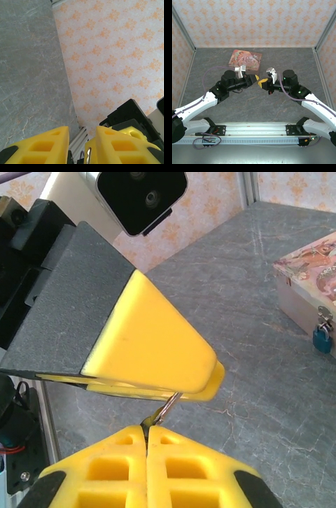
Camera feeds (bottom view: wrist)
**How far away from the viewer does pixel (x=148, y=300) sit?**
Approximately 3.1 in.

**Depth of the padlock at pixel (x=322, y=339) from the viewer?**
The camera is 14.1 in from the padlock at pixel (x=322, y=339).

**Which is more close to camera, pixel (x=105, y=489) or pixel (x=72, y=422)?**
It's pixel (x=105, y=489).

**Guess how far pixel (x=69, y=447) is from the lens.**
Depth: 16.5 in.

